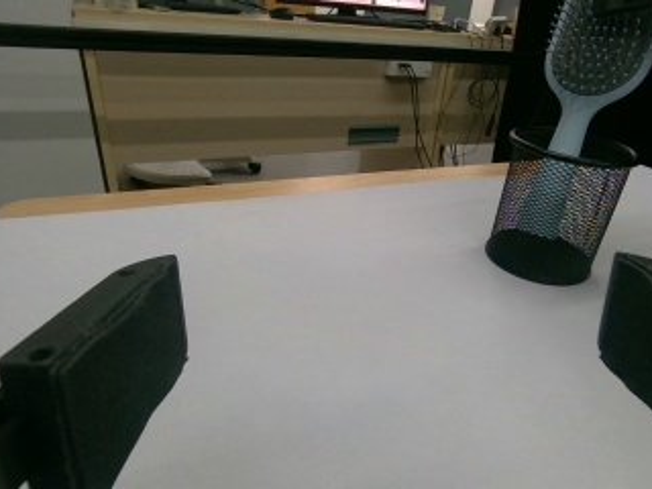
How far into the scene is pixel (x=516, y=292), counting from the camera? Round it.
approx. 12 inches
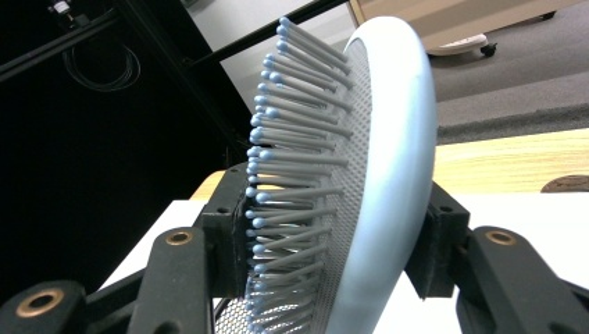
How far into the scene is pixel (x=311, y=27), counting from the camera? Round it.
approx. 50 inches
